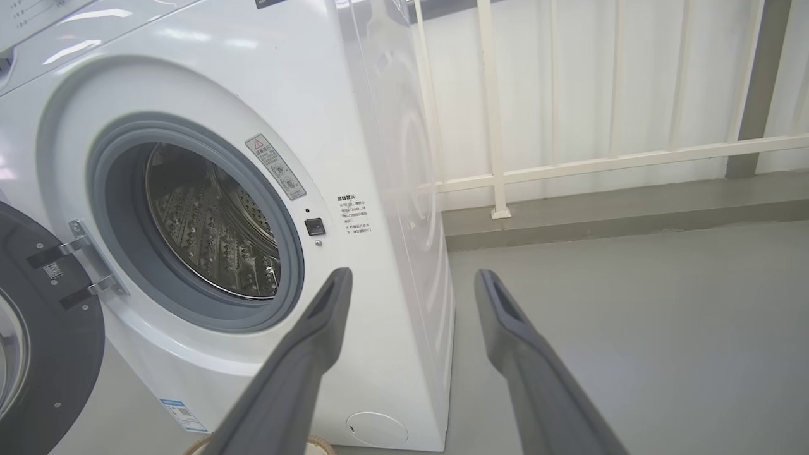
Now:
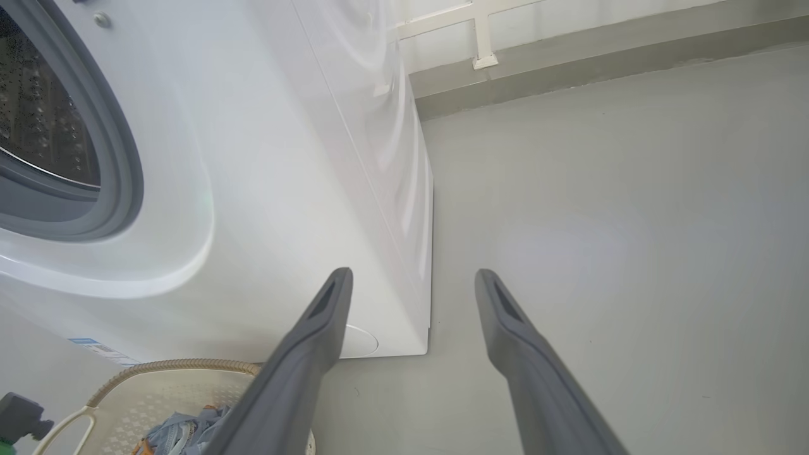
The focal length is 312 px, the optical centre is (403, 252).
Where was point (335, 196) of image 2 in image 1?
[407, 331]
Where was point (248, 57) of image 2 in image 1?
[384, 269]
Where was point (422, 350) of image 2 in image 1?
[440, 447]
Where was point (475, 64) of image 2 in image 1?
[493, 215]
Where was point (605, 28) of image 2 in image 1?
[596, 197]
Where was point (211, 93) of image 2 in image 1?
[360, 279]
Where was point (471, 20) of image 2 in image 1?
[491, 186]
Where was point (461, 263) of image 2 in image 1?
[475, 378]
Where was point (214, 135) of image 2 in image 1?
[353, 295]
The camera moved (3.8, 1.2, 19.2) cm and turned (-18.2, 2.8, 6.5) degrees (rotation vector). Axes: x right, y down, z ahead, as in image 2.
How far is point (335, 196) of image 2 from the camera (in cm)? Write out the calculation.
Match in image 1: (407, 331)
Lens distortion: small
Corrected for the turn = (407, 331) rotated by (18.2, -2.8, -6.5) degrees = (395, 230)
Disparity in x = 395 - 335 = 60 px
Pixels from centre = 395 - 403 = -8 px
Depth = (focal length × move right - pixels from centre × move ahead) / disparity = (312 × 3.8 - (-8) × 19.2) / 60 = (1185.6 - (-153.6)) / 60 = 1339.2 / 60 = 22.3 cm
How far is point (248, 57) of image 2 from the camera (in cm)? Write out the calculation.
Match in image 1: (384, 269)
Lens distortion: small
Corrected for the turn = (384, 269) rotated by (18.2, -2.8, -6.5) degrees = (364, 171)
Disparity in x = 364 - 248 = 116 px
Pixels from centre = 364 - 403 = -39 px
Depth = (focal length × move right - pixels from centre × move ahead) / disparity = (312 × 3.8 - (-39) × 19.2) / 116 = (1185.6 - (-748.8)) / 116 = 1934.4 / 116 = 16.7 cm
